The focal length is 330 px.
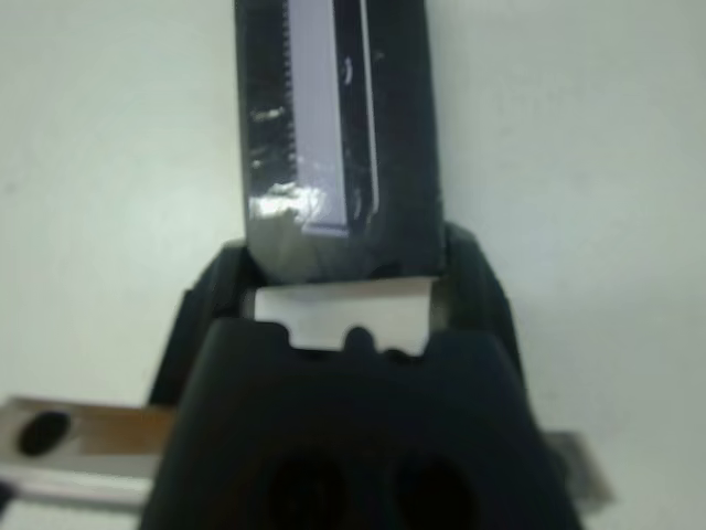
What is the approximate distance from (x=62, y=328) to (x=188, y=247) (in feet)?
0.19

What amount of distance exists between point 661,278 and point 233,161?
152 mm

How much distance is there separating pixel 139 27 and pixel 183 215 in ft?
0.26

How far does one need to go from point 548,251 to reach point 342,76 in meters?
0.09

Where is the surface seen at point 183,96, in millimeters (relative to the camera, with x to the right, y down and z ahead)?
(-57, -65, 124)

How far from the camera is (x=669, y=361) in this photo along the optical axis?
0.340 feet

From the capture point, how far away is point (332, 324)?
117mm

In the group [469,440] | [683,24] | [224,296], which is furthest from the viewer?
[683,24]

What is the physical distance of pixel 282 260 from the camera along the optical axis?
0.297ft

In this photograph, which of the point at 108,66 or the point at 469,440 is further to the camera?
the point at 108,66

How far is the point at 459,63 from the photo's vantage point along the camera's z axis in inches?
4.48

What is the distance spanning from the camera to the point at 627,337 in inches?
4.16

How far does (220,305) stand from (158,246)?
0.07 meters

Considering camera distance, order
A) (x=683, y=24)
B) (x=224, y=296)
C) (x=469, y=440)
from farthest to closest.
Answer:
(x=683, y=24) → (x=224, y=296) → (x=469, y=440)

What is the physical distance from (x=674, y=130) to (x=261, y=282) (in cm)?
14.4

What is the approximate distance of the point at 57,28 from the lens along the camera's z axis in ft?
0.42

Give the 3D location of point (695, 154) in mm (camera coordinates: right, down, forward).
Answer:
(121, -38, 103)

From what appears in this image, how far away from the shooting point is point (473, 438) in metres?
0.04

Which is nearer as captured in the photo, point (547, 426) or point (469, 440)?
point (469, 440)

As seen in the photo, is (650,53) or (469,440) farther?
(650,53)

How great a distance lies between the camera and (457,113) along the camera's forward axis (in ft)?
0.37

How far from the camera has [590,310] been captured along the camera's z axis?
0.352 ft

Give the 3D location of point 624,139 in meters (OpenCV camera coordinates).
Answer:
(0.097, -0.042, 0.107)
